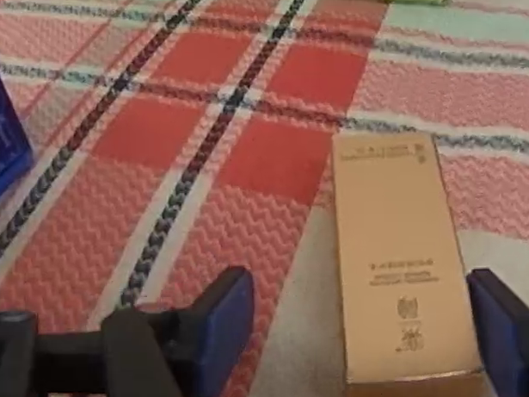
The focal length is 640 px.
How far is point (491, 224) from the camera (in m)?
0.191
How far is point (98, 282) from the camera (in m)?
0.170
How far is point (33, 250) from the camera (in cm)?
17.8
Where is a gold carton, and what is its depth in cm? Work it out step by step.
Location: (406, 274)
Opposite edges: (338, 279), (465, 272)
Span in pixels = √((465 − 338)² + (279 − 272)²) = 127 px
True span ≈ 2.7 cm
Depth = focal length × true span ÷ span in pixels = 640 × 2.7 ÷ 127 = 13.6 cm
